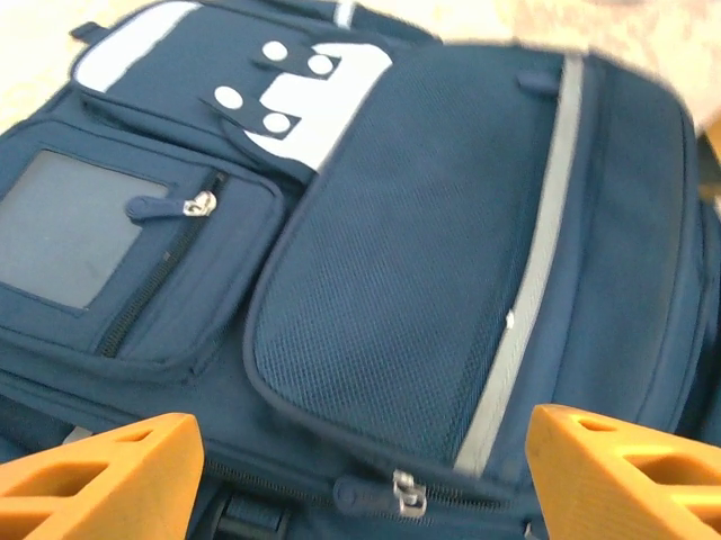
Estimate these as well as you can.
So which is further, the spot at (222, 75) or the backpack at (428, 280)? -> spot at (222, 75)
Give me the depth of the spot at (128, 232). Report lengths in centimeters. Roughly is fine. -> 22
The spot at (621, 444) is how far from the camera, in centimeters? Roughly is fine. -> 7
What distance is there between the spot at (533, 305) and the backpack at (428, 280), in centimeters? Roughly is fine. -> 5
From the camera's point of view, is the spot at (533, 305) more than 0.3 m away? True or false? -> false
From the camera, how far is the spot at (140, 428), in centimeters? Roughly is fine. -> 8
